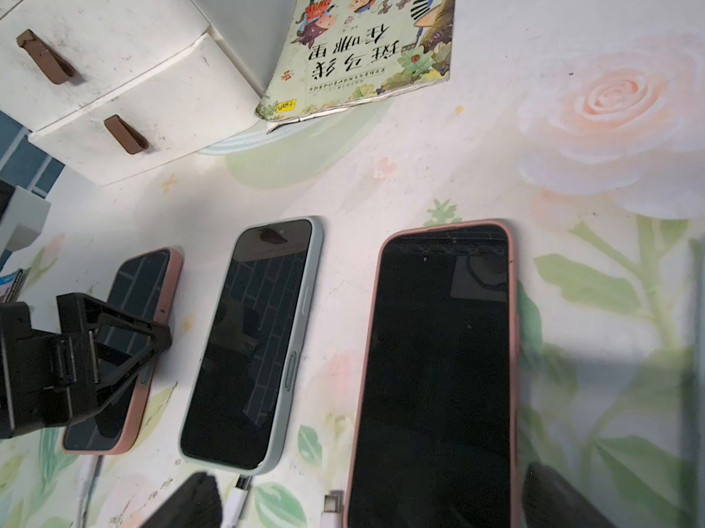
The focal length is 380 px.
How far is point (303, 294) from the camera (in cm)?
24.0
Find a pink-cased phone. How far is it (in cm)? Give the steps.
Pixel: (439, 396)
Opposite edges: (359, 405), (517, 405)
Apparent size = 517 − 359 = 158 px
Physical size ≈ 7.3 cm
Depth = focal length × physical size / apparent size = 380 × 7.3 / 158 = 17.6 cm
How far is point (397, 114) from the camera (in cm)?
28.3
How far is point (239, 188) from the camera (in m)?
0.335
